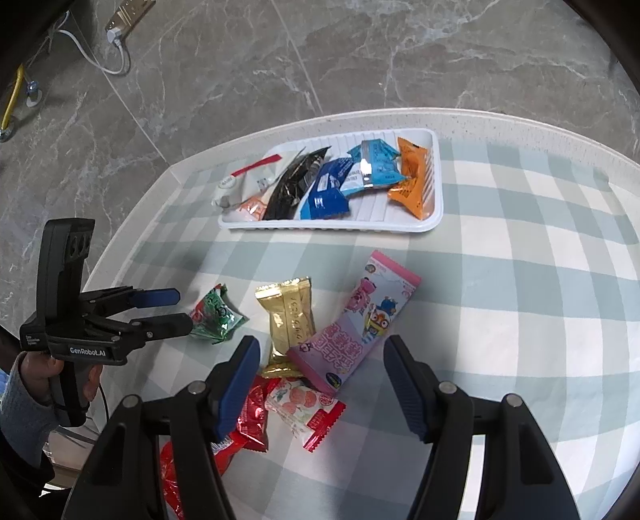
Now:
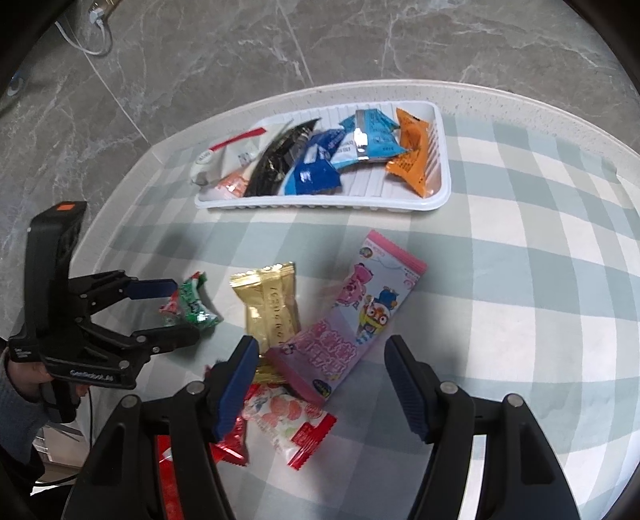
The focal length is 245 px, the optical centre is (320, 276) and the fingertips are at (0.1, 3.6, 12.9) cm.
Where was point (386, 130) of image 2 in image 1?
[388, 159]
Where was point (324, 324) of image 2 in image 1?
[335, 326]
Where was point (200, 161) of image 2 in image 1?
[223, 185]
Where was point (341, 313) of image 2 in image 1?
[349, 317]
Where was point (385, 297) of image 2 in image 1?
[386, 305]
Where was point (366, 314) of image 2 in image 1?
[370, 319]
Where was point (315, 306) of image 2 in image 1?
[328, 313]
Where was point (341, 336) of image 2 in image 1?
[350, 336]
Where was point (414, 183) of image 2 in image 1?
[412, 207]
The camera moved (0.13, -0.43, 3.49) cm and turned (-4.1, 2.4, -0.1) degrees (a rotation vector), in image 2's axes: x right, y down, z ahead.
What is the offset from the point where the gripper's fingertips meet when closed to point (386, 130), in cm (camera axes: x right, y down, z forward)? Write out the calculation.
Same point in image 1: (388, 159)
Lens distortion: too large to triangulate
Estimated depth ≈ 20.1 cm
Right of the camera ≈ 6.3 cm
Down from the camera ≈ -14.2 cm
From the fingertips = (right, down, depth) - fingertips = (6.3, -14.2, 20.1) - (0.1, 3.6, 12.9) = (6.2, -17.8, 7.2) cm
Would the fingertips close on that exact spot? no
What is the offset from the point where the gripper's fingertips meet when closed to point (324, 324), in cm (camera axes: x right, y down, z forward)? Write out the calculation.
Same point in image 1: (335, 326)
Lens distortion: small
With the camera's turn undone = (335, 326) rotated by (4.1, -2.4, 0.1) degrees = (325, 308)
Disparity in y = 308 - 324 = -16 px
Pixels from centre = 308 - 276 = 32 px
Depth = (focal length · move down - pixels from centre · move ahead) / disparity = (245 · (-0.43) - 32 · 3.49) / (-16) = (-105.35 - 111.68) / (-16) = -217.03 / (-16) = 13.6 cm
Right of the camera = (x - centre x) · depth / focal length = (324 - 320) · 13.6 / 245 = 0.2 cm
Down from the camera = (y - centre y) · depth / focal length = (324 - 276) · 13.6 / 245 = 2.7 cm
From the fingertips = (right, down, depth) - fingertips = (0.2, 2.7, 13.6) - (0.1, 3.6, 12.9) = (0.1, -0.9, 0.7) cm
Would the fingertips close on that exact spot? maybe
